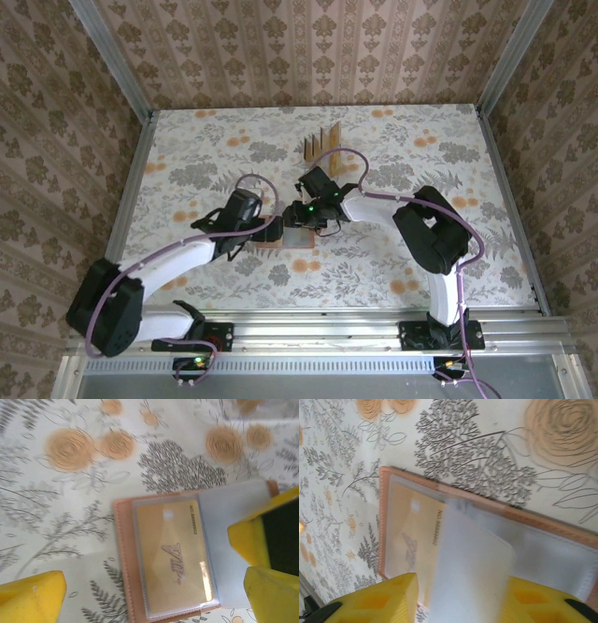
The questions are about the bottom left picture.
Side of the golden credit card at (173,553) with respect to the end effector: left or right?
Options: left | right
right
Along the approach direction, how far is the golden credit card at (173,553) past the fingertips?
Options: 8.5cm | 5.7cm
5.7cm
